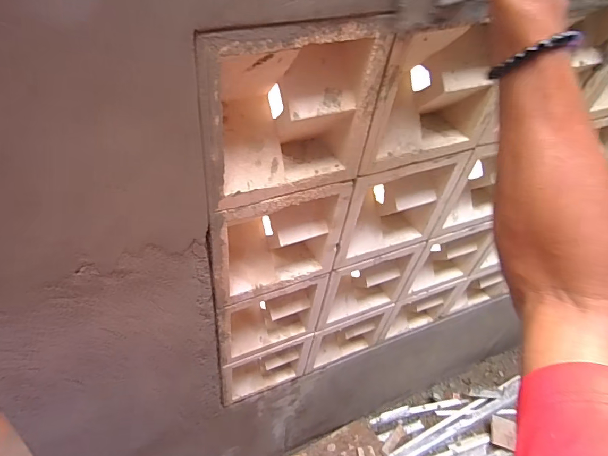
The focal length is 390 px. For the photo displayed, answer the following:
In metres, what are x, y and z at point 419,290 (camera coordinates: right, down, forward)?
(0.243, 0.135, 0.879)

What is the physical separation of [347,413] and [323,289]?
788 millimetres

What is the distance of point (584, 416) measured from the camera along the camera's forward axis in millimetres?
248

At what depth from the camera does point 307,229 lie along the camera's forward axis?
0.577 m

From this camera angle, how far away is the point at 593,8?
49.3 cm

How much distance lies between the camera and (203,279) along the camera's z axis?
0.517 m

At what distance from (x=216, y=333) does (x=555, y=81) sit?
0.537 metres

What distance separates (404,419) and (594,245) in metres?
1.300

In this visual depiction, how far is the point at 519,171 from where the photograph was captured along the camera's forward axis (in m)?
0.313

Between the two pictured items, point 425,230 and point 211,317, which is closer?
point 211,317

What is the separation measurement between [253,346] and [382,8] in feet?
1.908

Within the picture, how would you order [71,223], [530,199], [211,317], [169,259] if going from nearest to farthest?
[530,199] → [71,223] → [169,259] → [211,317]

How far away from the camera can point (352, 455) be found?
1299 mm

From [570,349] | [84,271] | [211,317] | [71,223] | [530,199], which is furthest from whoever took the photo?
[211,317]

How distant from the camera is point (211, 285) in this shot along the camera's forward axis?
21.16 inches

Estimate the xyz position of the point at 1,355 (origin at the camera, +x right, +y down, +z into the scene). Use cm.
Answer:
(-36.6, 15.5, 43.5)

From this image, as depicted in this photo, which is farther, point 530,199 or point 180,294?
point 180,294

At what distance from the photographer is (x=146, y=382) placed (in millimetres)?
629

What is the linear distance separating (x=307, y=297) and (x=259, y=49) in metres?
0.469

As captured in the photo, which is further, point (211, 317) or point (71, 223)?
point (211, 317)

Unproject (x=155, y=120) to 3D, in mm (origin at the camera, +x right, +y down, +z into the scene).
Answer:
(-134, -97, 337)

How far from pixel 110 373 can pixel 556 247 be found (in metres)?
0.589

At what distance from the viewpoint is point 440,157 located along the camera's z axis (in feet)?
1.869
